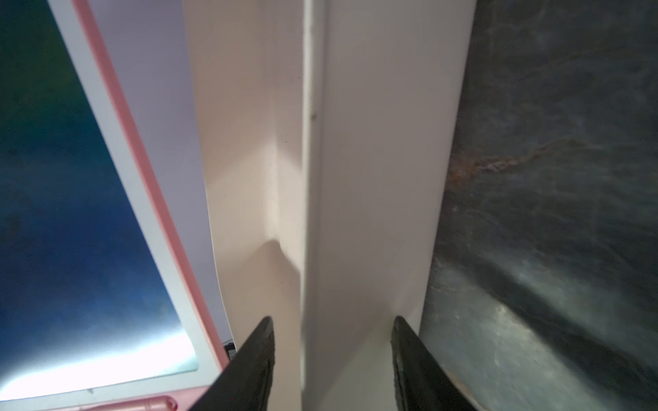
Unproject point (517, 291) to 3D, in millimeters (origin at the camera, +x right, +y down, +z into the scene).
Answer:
(72, 33, 89)

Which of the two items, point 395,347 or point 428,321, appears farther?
point 428,321

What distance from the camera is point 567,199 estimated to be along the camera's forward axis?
0.074 metres

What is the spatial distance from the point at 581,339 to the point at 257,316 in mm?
180

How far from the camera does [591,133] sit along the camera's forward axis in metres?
0.068

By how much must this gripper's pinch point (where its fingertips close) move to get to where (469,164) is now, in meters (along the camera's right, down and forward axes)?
(0.058, -0.065, 0.002)

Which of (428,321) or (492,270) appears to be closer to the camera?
(492,270)

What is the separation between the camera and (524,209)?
0.084 metres

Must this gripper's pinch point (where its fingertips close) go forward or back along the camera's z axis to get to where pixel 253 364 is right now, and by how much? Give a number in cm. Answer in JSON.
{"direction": "back", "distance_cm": 2.1}

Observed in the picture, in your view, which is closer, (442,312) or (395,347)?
(395,347)

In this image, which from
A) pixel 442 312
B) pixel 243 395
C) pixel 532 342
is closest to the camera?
pixel 243 395

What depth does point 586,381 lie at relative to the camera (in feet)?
0.250

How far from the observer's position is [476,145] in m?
0.094

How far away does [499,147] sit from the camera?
8.7cm

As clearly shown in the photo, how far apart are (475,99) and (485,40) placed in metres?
0.019

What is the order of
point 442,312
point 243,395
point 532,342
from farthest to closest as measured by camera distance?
point 442,312 > point 532,342 > point 243,395

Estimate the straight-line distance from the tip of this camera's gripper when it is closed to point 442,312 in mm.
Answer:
61

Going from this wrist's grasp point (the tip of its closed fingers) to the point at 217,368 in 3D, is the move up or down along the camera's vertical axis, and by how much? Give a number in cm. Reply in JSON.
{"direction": "down", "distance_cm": 7.9}

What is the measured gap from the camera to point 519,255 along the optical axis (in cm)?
8.7

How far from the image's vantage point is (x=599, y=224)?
6.9 centimetres

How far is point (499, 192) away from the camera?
0.090 meters

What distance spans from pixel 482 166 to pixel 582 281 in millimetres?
46

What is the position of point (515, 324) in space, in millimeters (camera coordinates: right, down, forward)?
(73, 46, 91)

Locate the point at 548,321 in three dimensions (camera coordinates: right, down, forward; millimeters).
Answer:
(78, 40, 82)

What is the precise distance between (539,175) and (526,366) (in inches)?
2.76
